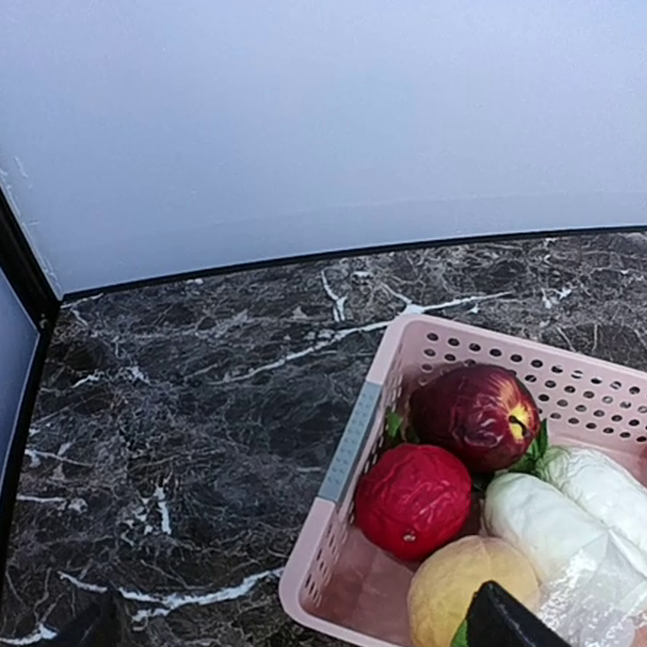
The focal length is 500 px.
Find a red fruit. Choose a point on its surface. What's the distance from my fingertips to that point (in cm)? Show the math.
Where the fingertips would meet: at (302, 615), depth: about 9.2 cm
Red fruit: at (413, 495), depth: about 25.9 cm
Ahead = object depth - fingertip depth = 25.9 - 9.2 = 16.7 cm
Right of the fingertips: about 6.5 cm
Down from the fingertips: about 2.4 cm
Distance = sqrt(ahead^2 + right^2 + down^2) = sqrt(16.7^2 + 6.5^2 + 2.4^2) = 18.1 cm
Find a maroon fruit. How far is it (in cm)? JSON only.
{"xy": [474, 410], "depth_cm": 28.1}
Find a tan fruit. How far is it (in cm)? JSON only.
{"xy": [449, 577], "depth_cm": 22.5}
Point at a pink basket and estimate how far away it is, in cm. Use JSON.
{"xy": [342, 588], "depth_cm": 29.1}
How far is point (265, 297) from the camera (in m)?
0.47
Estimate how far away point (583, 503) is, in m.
0.26
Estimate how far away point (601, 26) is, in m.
0.34
